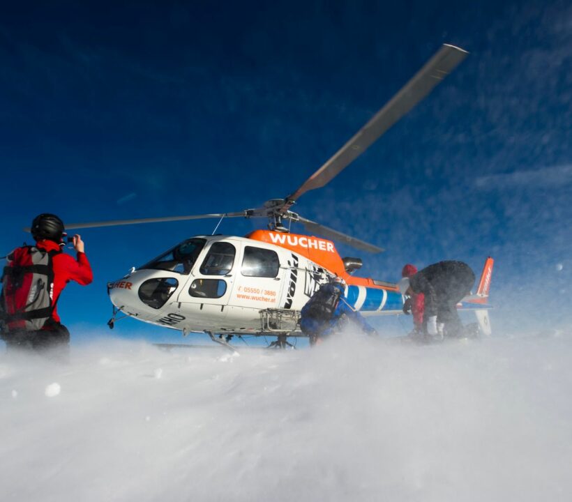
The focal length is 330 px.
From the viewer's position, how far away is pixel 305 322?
16.4ft

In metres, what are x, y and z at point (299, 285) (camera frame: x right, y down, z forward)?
(0.30, 0.75, 7.19)

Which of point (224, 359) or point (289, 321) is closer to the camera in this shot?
point (224, 359)

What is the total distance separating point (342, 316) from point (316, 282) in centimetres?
259

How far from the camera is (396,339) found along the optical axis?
4387mm

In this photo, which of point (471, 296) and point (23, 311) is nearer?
point (23, 311)

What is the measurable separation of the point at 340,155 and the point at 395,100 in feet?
4.07

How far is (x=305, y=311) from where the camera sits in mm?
5121

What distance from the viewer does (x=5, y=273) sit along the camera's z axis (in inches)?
109

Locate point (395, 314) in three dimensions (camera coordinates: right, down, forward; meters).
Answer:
(3.08, 1.78, 9.29)

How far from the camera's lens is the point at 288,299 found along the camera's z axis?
22.9ft

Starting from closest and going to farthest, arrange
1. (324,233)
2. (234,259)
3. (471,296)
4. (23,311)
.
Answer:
(23,311)
(234,259)
(324,233)
(471,296)

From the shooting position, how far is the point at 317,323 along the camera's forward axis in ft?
16.0

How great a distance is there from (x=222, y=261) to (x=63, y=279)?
3659 mm

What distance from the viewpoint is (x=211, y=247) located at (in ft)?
21.3

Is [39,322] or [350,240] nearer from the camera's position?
[39,322]

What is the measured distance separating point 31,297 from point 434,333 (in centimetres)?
519

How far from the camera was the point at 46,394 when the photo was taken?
5.88 feet

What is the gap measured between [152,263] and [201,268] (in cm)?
99

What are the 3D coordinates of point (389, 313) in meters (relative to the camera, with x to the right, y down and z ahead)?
(2.87, 1.73, 9.12)

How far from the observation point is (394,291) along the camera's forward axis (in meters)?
9.41

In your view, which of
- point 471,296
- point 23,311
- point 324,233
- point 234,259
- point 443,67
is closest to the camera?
point 23,311

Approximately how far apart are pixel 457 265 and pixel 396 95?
3.40m
